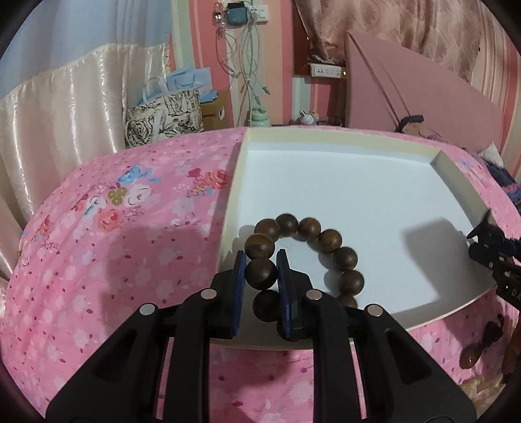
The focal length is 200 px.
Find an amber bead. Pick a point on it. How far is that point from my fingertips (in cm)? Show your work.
Where the fingertips would meet: pixel (260, 259), depth ≈ 13.1 cm
Amber bead: pixel (257, 246), depth ≈ 11.9 cm
Forward = object depth - fingertip depth = 11.9 - 13.1 = -1.2 cm
Right of the fingertips ≈ -0.1 cm
Down from the fingertips ≈ -1.2 cm
Total distance = √(forward² + right² + down²) = √((-1.2)² + (-0.1)² + (-1.2)²) = 1.7 cm
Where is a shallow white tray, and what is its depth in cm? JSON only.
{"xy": [399, 201], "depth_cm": 18.9}
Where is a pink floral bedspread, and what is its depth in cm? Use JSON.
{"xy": [129, 231], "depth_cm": 16.9}
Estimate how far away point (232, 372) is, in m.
0.093
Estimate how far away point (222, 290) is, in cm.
8.5
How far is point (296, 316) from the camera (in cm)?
6.9
